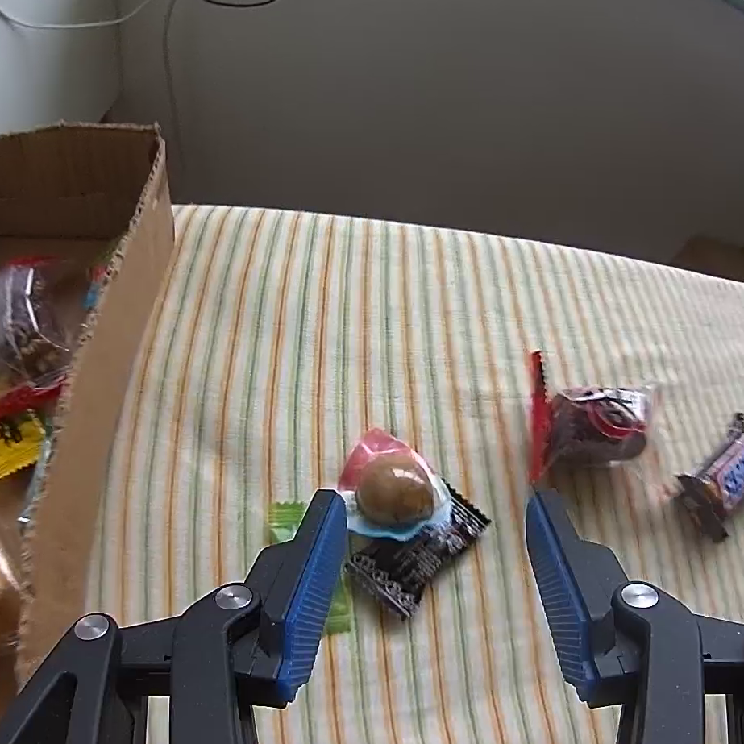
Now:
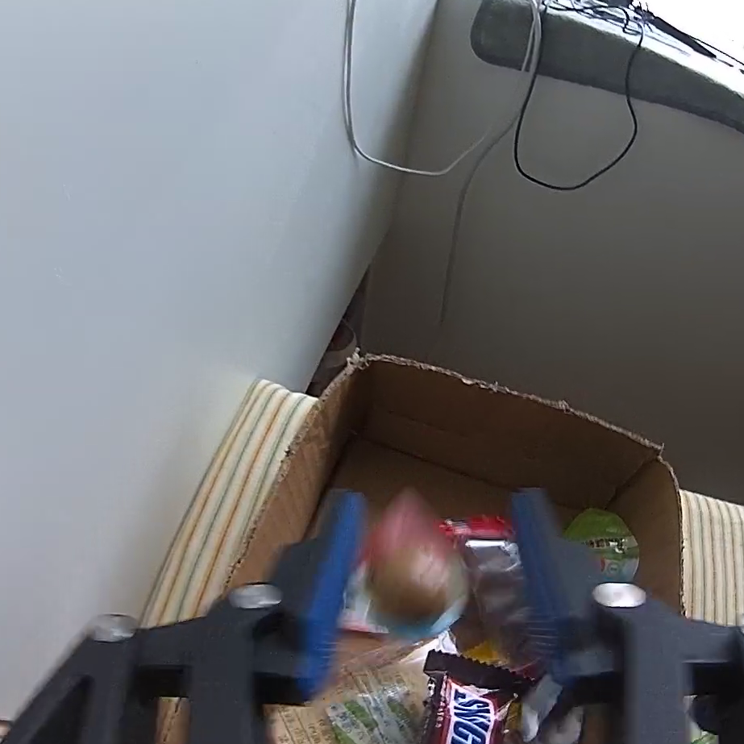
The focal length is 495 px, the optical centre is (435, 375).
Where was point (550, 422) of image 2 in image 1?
[58, 145]
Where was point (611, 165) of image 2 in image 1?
out of view
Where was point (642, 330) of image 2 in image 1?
[392, 133]
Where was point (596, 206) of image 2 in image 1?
[300, 14]
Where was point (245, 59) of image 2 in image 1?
out of view
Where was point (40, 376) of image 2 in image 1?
out of view
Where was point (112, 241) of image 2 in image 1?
out of view
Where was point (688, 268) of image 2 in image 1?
[420, 53]
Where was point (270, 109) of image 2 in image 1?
out of view
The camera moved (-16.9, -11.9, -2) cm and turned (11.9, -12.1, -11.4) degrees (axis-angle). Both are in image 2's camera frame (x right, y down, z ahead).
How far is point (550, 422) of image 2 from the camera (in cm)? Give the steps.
In image 1: (58, 145)
Lens distortion: too large to triangulate
Estimated depth ≈ 23.3 cm
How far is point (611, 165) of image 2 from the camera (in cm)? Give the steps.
In image 1: out of view, so can't triangulate
Estimated depth ≈ 50.7 cm
